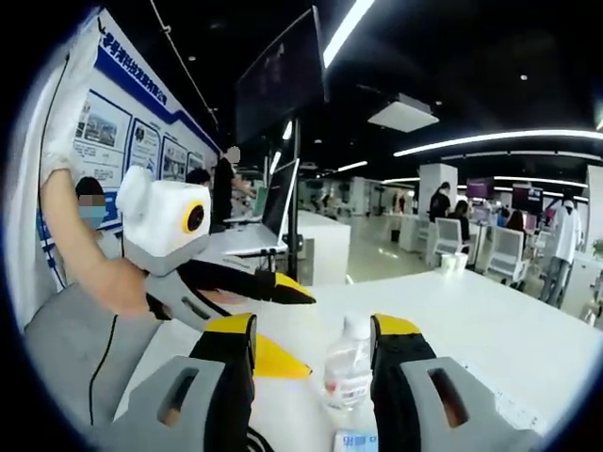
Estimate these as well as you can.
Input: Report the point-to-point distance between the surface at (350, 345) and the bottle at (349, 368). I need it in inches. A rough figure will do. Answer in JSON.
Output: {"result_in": 1}
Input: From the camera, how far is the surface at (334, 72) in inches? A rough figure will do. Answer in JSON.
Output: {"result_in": 80}
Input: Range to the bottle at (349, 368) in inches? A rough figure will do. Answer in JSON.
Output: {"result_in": 6}
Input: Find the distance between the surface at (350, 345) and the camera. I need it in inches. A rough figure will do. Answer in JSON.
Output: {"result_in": 7}
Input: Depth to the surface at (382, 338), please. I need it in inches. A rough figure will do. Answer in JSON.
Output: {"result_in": 3}
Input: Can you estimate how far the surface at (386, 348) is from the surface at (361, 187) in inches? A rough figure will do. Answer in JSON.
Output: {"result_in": 204}
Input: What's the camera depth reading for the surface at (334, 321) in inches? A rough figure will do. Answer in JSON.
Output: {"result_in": 17}
